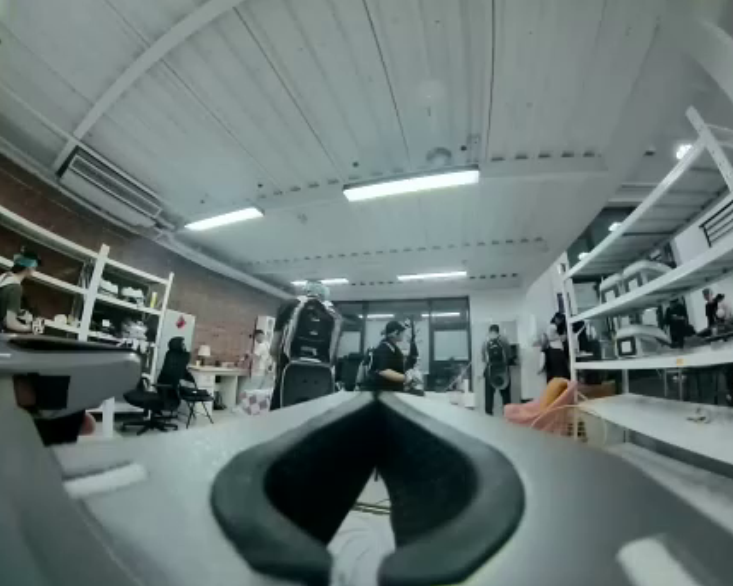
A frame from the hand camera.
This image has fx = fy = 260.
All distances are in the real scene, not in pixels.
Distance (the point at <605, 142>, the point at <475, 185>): 1.42 m
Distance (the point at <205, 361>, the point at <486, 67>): 5.71 m
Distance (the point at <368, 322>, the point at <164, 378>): 4.54 m
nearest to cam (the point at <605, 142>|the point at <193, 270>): The point at <605, 142>
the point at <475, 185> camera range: 2.54 m
